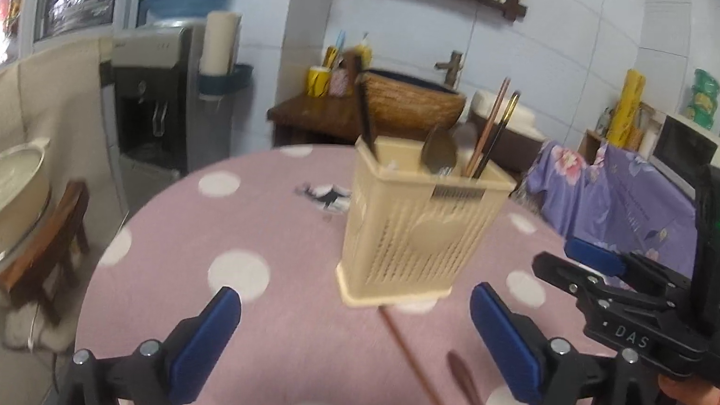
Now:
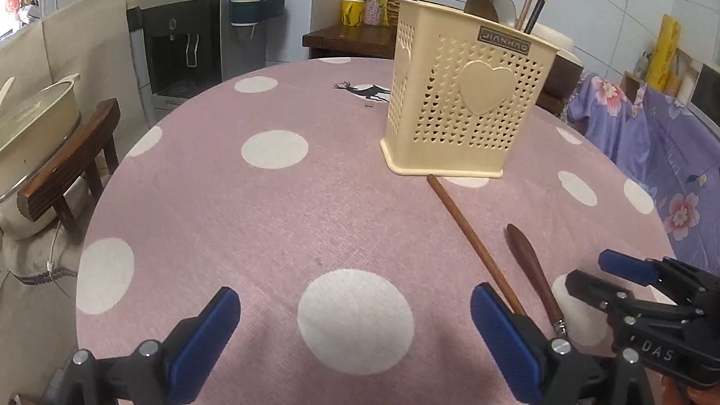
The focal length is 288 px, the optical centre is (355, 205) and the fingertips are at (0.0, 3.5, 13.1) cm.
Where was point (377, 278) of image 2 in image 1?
out of view
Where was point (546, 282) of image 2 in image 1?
[480, 400]
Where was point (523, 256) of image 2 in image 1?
[460, 380]
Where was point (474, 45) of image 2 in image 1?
[427, 203]
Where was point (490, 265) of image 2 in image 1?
[430, 391]
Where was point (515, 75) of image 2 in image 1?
[465, 222]
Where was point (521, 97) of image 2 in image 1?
[470, 235]
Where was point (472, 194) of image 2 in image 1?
[420, 320]
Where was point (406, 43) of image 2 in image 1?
[359, 198]
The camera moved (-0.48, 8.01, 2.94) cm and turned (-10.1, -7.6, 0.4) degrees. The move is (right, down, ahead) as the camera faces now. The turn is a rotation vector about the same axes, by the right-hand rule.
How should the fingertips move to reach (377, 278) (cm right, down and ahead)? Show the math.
Same point in image 1: out of view, so can't triangulate
Depth by eye ≈ 18.2 cm
Right of the camera ≈ 1.4 cm
Down from the camera ≈ 4.8 cm
Offset = (right, down, depth) − fingertips = (1.4, 4.8, 18.2) − (0.0, 3.5, 13.1) = (1.4, 1.3, 5.1) cm
Between the fingers? no
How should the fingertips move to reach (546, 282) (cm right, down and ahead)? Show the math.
Same point in image 1: (480, 400)
Lens distortion: too large to triangulate
Depth by eye ≈ 17.8 cm
Right of the camera ≈ 14.6 cm
Down from the camera ≈ 5.9 cm
Offset = (right, down, depth) − fingertips = (14.6, 5.9, 17.8) − (0.0, 3.5, 13.1) = (14.6, 2.4, 4.7) cm
Between the fingers? no
